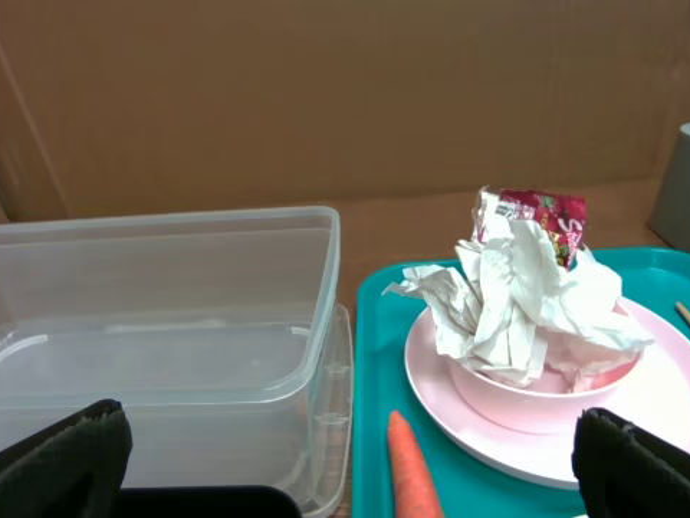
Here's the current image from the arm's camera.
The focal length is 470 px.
**Question:** For a straight-on approach to the orange carrot, what lateral and vertical repositioning does the gripper need first? Use cm. No need to be exact. Just the number. Count right and down as positive.
**Answer:** (3, 13)

**Question:** Which is closest to the gripper fingers — the red snack wrapper or the white napkin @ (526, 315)?
**Answer:** white napkin

**Question:** Determine whether the pale pink plate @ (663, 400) is within 65 centimetres of the end-effector fingertips. (yes/no)
**Answer:** Yes

**Question:** Along the gripper's pointing direction, how far is the fingertip plane from the orange carrot? Use cm. No need to be exact. Just the number.
**Answer:** 9

